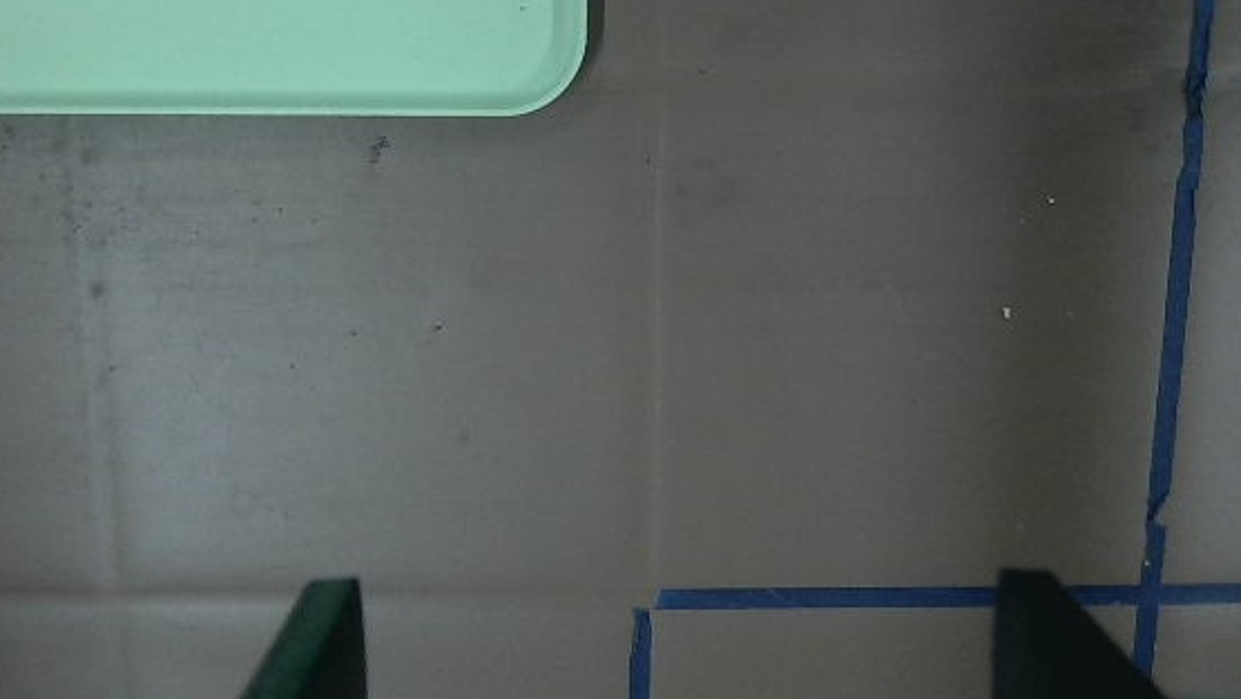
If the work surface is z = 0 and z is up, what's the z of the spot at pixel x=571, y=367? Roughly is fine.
~0 millimetres

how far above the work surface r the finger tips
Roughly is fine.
~295 millimetres

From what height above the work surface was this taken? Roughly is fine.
~444 millimetres

